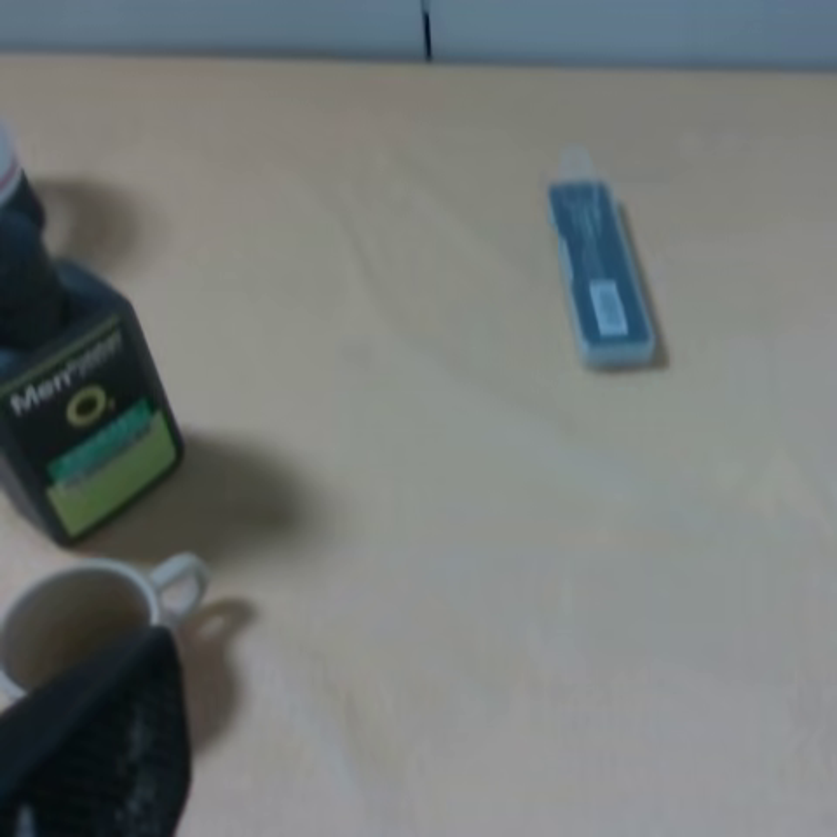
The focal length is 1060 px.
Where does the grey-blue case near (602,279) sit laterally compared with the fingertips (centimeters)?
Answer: 2.9 cm right, approximately.
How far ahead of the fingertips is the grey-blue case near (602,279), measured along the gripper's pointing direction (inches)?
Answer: That'd be 15.8 in.
